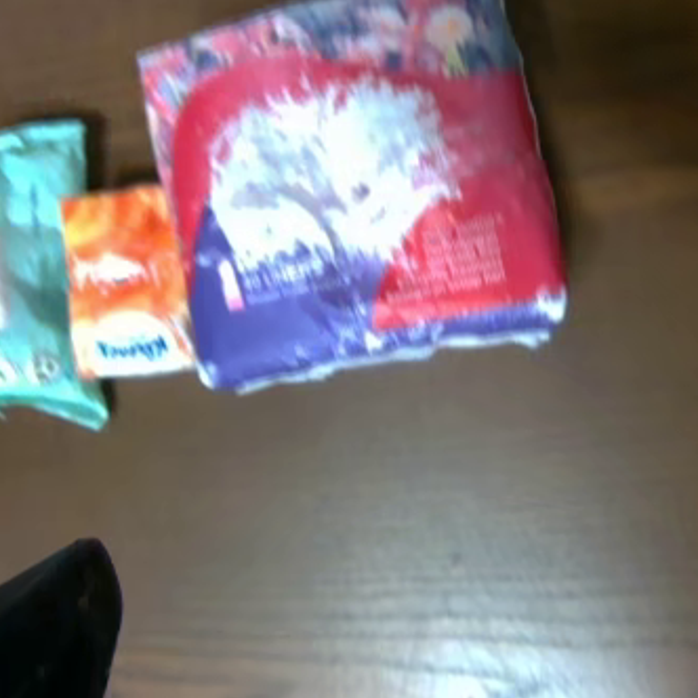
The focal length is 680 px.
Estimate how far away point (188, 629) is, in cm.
29.5
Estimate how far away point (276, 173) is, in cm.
21.7
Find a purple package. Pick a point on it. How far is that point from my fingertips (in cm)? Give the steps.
Where the fingertips would meet: pixel (439, 583), depth ≈ 9.5 cm
Purple package: pixel (343, 125), depth ≈ 22.1 cm
Forward = object depth - fingertip depth = 22.1 - 9.5 = 12.6 cm
Right of the fingertips ≈ -3.1 cm
Down from the fingertips ≈ -10.2 cm
Straight-line distance = √(forward² + right² + down²) = √(12.6² + (-3.1)² + (-10.2)²) = 16.5 cm
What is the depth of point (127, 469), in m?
0.299
